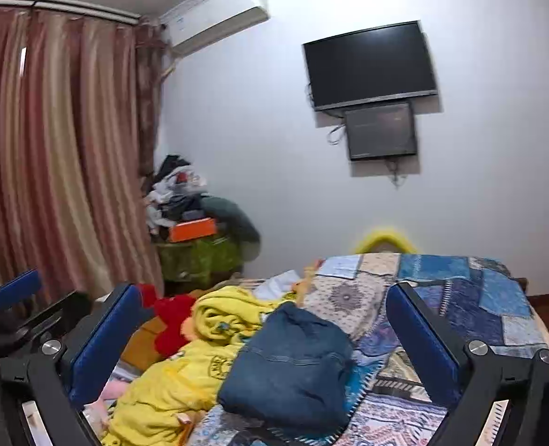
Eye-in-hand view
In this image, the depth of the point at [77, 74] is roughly 149.0 cm.
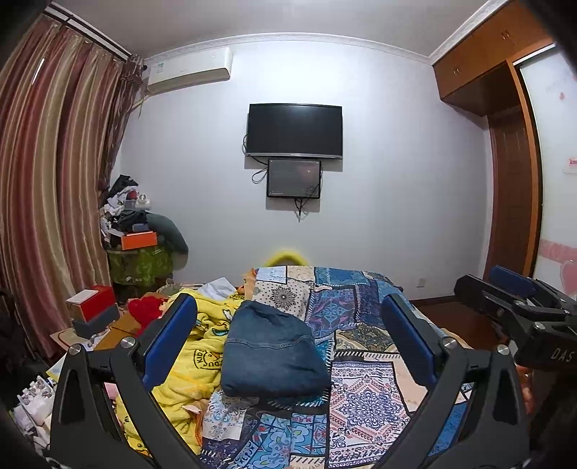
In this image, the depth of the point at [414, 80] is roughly 150.1 cm.
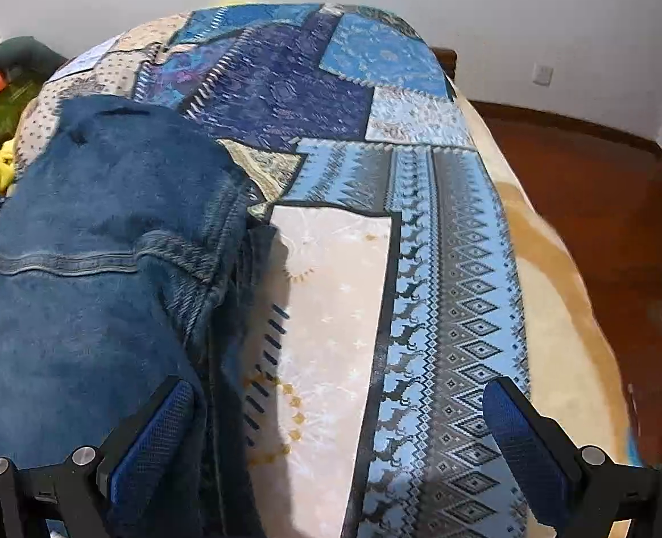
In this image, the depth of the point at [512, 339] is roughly 17.8 cm.
